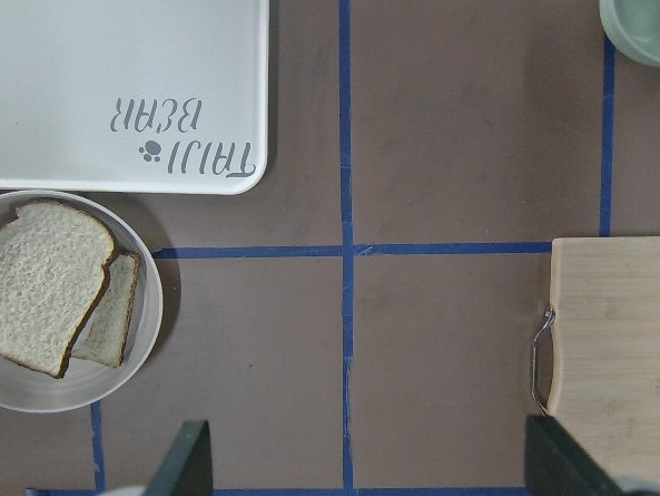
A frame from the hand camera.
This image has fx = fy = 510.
what's the real distance the spot at (451,479) to the spot at (365,145)
Report lengths in centimetres. -> 33.3 cm.
Report the depth value at the spot at (5,363). Report lengths in centimetres. -> 48.9 cm.
Depth estimate for the spot at (306,29), please. Report lengths in centimetres. -> 45.9 cm.
How far is the spot at (365,145) from where the picture was taken, in centimetres? -> 47.0 cm.
Compute the depth of the spot at (190,290) in camera coordinates. Report lengths in centimetres. -> 48.8 cm.
Depth reading at the spot at (451,479), in centimetres? -> 50.5 cm.
The spot at (427,342) is how far from the camera, in centimetres? -> 49.0 cm.
